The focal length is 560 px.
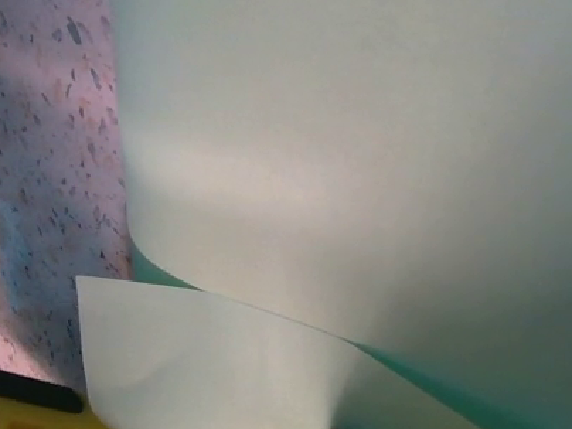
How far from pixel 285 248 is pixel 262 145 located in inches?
0.63

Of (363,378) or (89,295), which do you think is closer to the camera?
(363,378)

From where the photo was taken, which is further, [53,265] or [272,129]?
[53,265]

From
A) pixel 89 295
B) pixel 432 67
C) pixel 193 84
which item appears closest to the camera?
pixel 432 67

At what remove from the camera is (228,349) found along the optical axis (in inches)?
3.96

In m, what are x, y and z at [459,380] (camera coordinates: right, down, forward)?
(0.023, 0.022, 0.071)

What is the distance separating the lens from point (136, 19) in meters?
0.095

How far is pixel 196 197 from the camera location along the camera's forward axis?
9.7 centimetres

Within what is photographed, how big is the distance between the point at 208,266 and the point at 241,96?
3.2cm

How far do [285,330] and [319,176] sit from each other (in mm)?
27

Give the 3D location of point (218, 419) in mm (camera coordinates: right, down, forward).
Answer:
(-13, 41, 108)

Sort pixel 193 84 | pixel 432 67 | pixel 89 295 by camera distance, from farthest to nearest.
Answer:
pixel 89 295
pixel 193 84
pixel 432 67

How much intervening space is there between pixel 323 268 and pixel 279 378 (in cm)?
2.5

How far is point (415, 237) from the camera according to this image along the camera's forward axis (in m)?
0.070

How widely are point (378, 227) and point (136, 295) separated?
0.202 feet

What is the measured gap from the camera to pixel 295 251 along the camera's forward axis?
3.33 inches

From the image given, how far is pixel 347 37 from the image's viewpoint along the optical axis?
0.227 ft

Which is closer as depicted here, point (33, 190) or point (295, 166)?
point (295, 166)

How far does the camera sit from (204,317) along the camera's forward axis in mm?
103

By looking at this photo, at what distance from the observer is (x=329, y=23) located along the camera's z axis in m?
0.071

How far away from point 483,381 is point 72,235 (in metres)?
0.099

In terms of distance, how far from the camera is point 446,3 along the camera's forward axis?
0.197 ft

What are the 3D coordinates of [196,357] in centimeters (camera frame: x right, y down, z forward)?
(-1.7, 2.8, 10.8)
